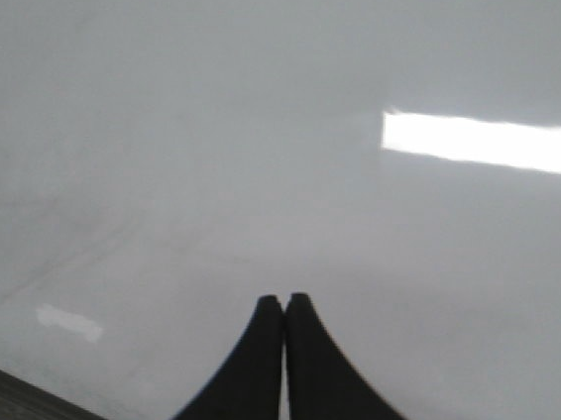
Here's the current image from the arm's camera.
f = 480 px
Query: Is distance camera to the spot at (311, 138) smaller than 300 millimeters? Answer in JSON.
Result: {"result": true}
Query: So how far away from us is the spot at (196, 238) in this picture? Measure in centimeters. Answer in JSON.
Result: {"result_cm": 21}
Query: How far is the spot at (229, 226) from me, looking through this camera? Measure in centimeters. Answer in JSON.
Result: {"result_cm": 21}
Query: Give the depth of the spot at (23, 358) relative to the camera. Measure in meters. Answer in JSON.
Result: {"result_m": 0.21}
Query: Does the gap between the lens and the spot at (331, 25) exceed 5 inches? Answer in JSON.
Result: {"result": true}
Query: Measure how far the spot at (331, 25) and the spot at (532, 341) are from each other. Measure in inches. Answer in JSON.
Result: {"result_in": 6}
